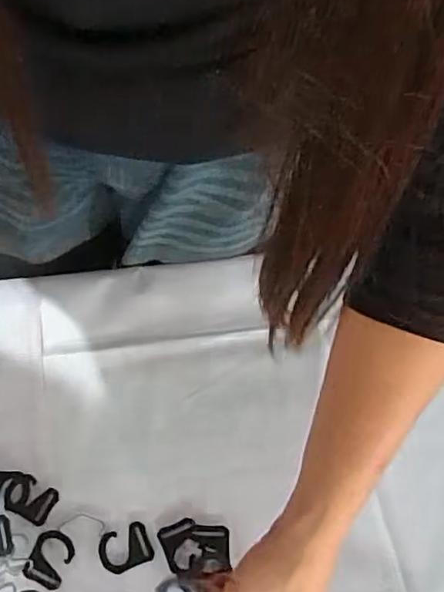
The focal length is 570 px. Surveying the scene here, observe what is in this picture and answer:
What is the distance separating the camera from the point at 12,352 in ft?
1.699

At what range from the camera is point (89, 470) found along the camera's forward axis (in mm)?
483

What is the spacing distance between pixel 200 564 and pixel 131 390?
6.50 inches

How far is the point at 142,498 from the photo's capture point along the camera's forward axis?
18.79 inches

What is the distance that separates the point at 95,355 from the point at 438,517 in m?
0.334

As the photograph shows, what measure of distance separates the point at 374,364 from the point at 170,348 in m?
0.257

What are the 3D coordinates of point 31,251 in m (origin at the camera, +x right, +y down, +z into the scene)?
(-0.191, -0.041, 0.553)

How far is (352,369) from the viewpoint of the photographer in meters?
0.336

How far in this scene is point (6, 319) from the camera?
20.98 inches

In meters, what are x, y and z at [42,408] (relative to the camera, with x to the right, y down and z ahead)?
(-0.168, 0.106, 0.502)

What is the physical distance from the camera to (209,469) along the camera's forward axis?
499 millimetres

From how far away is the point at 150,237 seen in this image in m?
0.553

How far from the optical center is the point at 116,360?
20.97 inches

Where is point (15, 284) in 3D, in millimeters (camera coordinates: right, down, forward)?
(-211, -10, 557)

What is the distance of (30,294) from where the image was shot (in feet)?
1.817

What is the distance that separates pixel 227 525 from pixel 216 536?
14 millimetres

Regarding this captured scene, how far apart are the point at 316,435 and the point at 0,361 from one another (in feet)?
1.018
